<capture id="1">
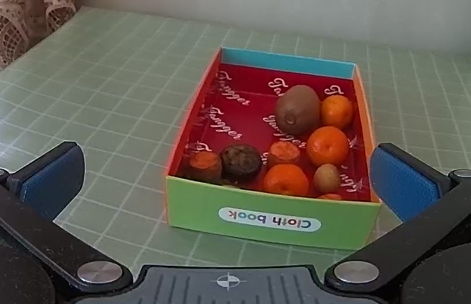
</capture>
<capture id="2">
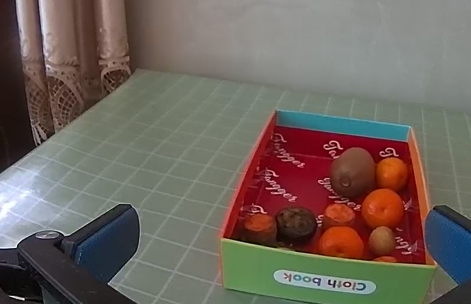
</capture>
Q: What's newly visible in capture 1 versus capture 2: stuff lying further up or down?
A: Down.
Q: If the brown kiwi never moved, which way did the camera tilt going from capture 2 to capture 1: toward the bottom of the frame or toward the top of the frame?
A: Toward the bottom of the frame.
